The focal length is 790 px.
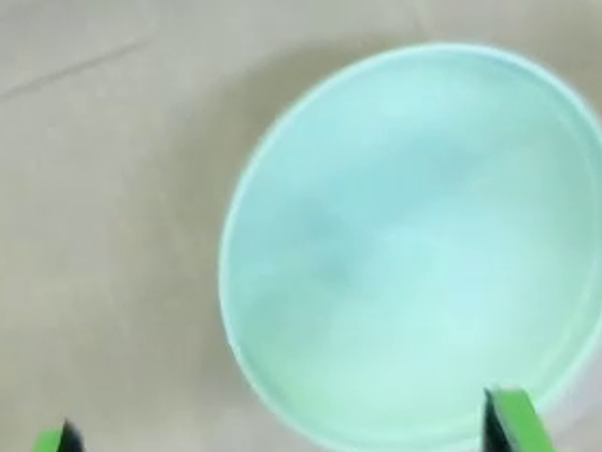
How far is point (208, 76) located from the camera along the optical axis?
234mm

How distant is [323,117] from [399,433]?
114mm

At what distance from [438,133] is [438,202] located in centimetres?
2.3

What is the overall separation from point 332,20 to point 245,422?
0.448 ft

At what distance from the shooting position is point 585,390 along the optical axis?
11.90 inches

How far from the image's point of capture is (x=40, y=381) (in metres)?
0.24

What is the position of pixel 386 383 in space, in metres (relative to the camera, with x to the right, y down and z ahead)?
(0.030, 0.054, 0.266)

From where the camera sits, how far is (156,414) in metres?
0.25

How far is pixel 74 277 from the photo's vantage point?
23.7 centimetres

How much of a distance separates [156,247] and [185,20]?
7.1cm

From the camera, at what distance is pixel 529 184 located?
10.25 inches

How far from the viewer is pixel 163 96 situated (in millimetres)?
232

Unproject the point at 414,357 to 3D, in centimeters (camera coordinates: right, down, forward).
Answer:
(3.9, 4.6, 26.7)

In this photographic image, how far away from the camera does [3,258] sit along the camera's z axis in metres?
0.23
